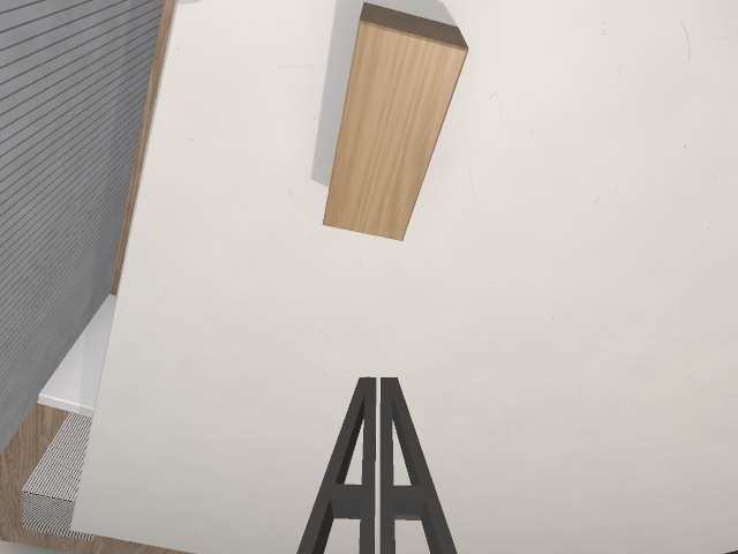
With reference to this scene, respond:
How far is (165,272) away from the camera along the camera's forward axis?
40.1 cm

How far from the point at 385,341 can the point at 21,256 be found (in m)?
0.611

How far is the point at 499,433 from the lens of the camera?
575 millimetres

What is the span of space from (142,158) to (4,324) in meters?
0.469

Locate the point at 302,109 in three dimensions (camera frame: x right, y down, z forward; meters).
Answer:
(-0.046, -0.115, 0.293)

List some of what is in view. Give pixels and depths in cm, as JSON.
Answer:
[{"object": "block", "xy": [391, 119], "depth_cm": 24.4}]

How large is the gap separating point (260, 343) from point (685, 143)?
0.415m

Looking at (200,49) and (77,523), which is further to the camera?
(77,523)

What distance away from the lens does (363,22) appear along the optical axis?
21.2cm

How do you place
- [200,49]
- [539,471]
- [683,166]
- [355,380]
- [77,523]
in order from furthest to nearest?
[77,523]
[539,471]
[355,380]
[683,166]
[200,49]

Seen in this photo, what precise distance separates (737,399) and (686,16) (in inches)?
18.21

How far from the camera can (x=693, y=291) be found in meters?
0.390

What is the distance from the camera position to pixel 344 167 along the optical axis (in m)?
0.265

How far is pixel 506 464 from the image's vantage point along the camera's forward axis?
63.6 cm

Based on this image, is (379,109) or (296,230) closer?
(379,109)

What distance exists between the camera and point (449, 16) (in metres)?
0.253

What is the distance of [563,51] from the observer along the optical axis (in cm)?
26.3

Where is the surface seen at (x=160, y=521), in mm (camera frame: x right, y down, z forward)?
(-422, 495, 864)
